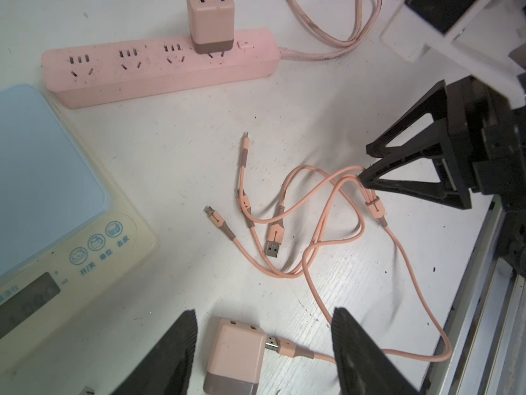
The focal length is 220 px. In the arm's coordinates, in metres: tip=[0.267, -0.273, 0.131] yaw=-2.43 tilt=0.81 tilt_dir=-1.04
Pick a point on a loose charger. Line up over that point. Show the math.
Loose charger: at (234, 352)
Spot straight below the gripper: (244, 295)
Gap right in the image ≈ -0.009 m
Gap up in the image ≈ -0.036 m
Image right, in the arm's axes = (cos(yaw), sin(yaw)) = (cos(-2.43), sin(-2.43)) = (-0.757, -0.653)
Image up, in the arm's axes = (-sin(yaw), cos(yaw)) = (0.653, -0.757)
Move = gap right × image right + gap up × image up = -0.009 × (-0.757, -0.653) + (-0.036) × (0.653, -0.757) = (-0.017, 0.033) m
Target = tip + move = (0.267, -0.273) + (-0.017, 0.033) = (0.250, -0.240) m
Length of the move = √((-0.017)² + 0.033²) = 0.037 m
Lined up already (within 0.02 m)? 0.037 ≥ 0.02, so no
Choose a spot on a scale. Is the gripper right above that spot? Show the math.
Scale: at (23, 191)
Spot straight below the gripper: (244, 295)
Gap right in the image ≈ -0.168 m
Gap up in the image ≈ 0.073 m
Image right, in the arm's axes = (cos(yaw), sin(yaw)) = (cos(-2.43), sin(-2.43)) = (-0.757, -0.653)
Image up, in the arm's axes = (-sin(yaw), cos(yaw)) = (0.653, -0.757)
Move = gap right × image right + gap up × image up = -0.168 × (-0.757, -0.653) + 0.073 × (0.653, -0.757) = (0.175, 0.054) m
Target = tip + move = (0.267, -0.273) + (0.175, 0.054) = (0.442, -0.219) m
Length of the move = √(0.175² + 0.054²) = 0.183 m
Lined up (within 0.02 m)? 0.183 ≥ 0.02, so no
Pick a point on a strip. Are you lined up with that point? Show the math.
Strip: at (159, 68)
Spot straight below the gripper: (244, 295)
Gap right in the image ≈ -0.092 m
Gap up in the image ≈ 0.201 m
Image right, in the arm's axes = (cos(yaw), sin(yaw)) = (cos(-2.43), sin(-2.43)) = (-0.757, -0.653)
Image up, in the arm's axes = (-sin(yaw), cos(yaw)) = (0.653, -0.757)
Move = gap right × image right + gap up × image up = -0.092 × (-0.757, -0.653) + 0.201 × (0.653, -0.757) = (0.201, -0.092) m
Target = tip + move = (0.267, -0.273) + (0.201, -0.092) = (0.468, -0.365) m
Length of the move = √(0.201² + (-0.092)²) = 0.221 m
Lined up (within 0.02 m)? 0.221 ≥ 0.02, so no
